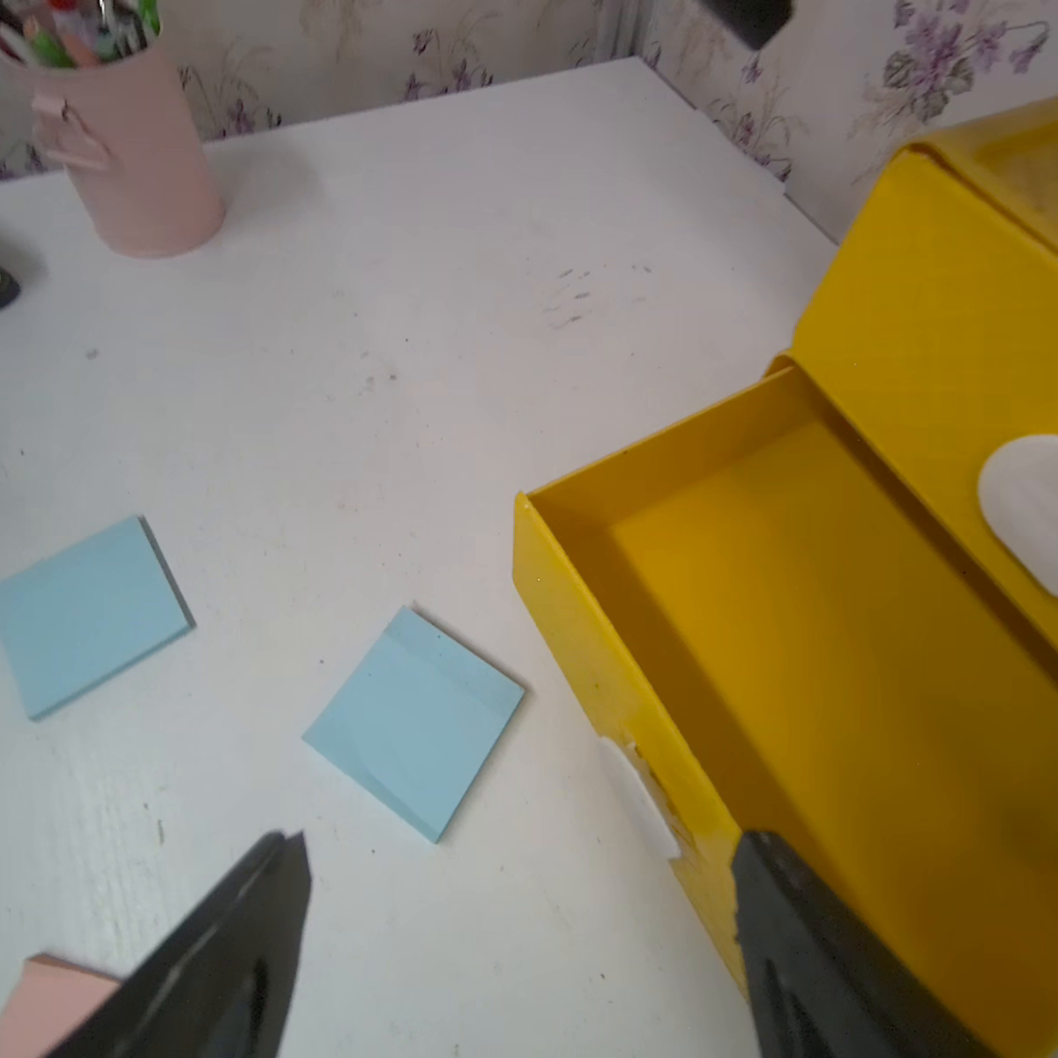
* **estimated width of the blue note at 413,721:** 7.7cm
